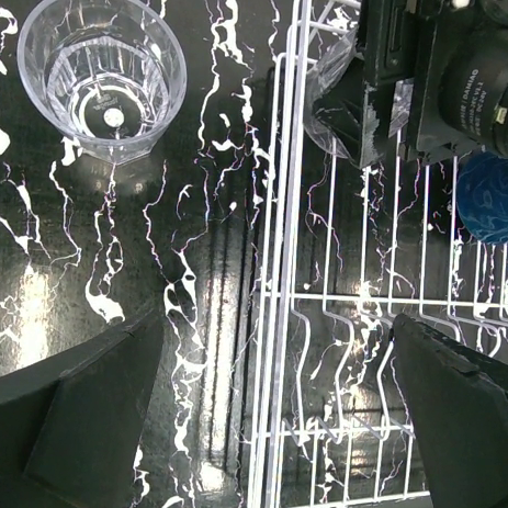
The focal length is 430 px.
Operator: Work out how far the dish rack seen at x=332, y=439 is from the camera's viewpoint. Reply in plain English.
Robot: Looking through the camera, the dish rack is about 366mm away.
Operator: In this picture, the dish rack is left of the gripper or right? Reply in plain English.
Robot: In this image, the dish rack sits on the gripper's right.
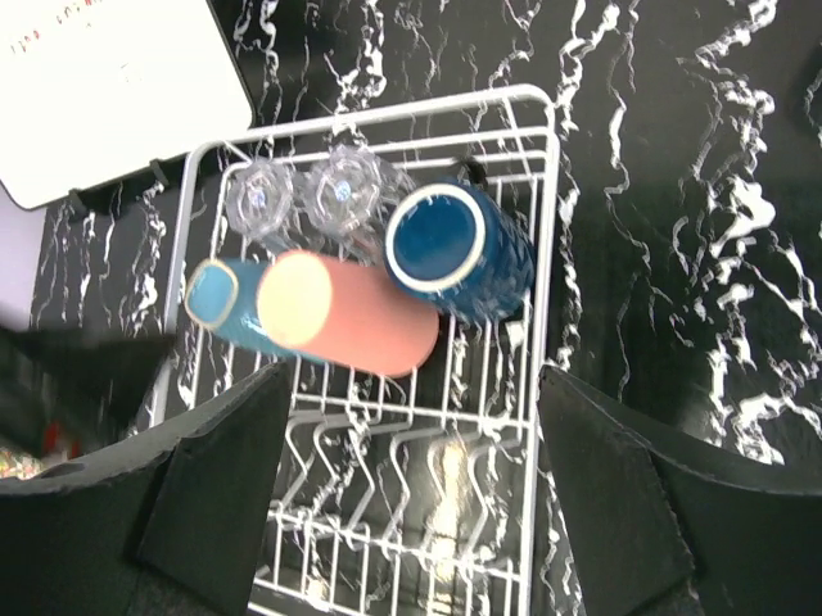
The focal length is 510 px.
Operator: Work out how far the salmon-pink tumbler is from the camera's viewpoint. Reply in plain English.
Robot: Looking through the camera, the salmon-pink tumbler is about 301mm away.
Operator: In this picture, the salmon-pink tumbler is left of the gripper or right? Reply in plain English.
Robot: In this image, the salmon-pink tumbler sits on the gripper's left.
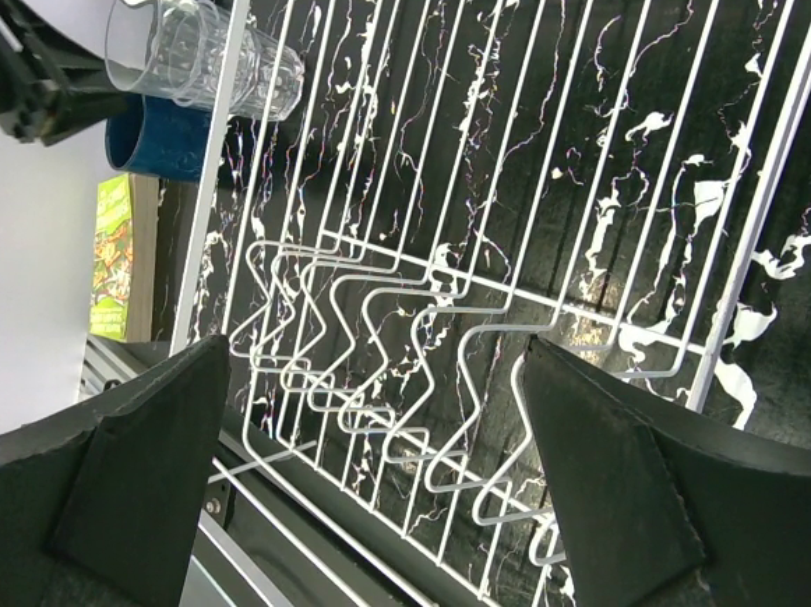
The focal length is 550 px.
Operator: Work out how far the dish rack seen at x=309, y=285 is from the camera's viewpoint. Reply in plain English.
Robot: Looking through the camera, the dish rack is about 452mm away.
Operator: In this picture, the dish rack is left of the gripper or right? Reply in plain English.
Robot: In this image, the dish rack sits on the gripper's left.
